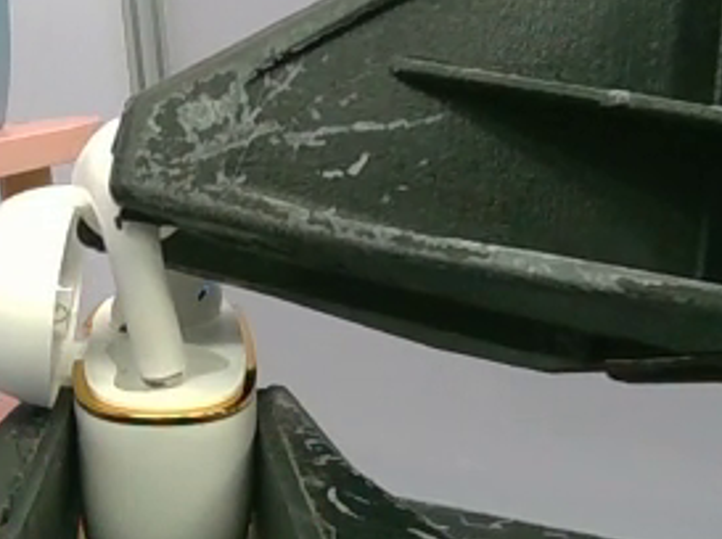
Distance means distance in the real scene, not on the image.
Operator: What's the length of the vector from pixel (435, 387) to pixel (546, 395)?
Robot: I get 9.8 centimeters.
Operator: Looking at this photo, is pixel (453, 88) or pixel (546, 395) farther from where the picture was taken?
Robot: Pixel (546, 395) is further away.
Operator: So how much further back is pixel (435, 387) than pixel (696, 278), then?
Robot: I'd say 81.0 centimeters.
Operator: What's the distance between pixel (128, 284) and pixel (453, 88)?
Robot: approx 4.3 centimeters
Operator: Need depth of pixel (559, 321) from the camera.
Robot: That's 12.2 centimeters.
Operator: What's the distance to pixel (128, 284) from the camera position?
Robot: Estimated at 11.5 centimeters.
